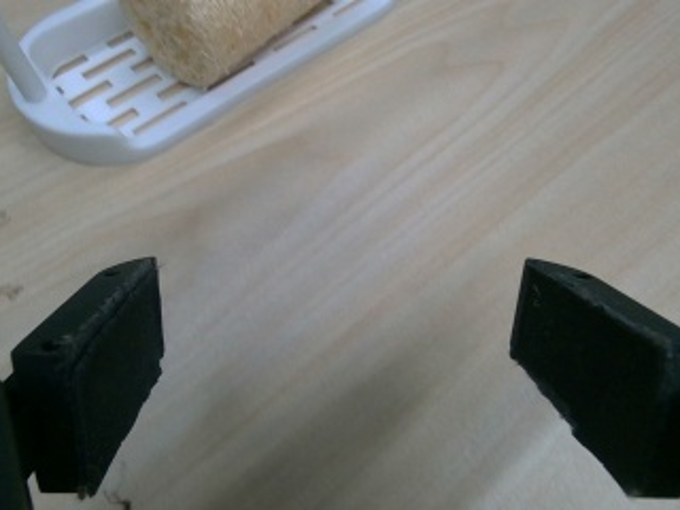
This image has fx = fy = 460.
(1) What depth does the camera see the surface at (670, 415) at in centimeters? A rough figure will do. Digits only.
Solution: 7
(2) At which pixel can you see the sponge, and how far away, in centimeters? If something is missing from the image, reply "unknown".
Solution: (211, 35), 15 cm
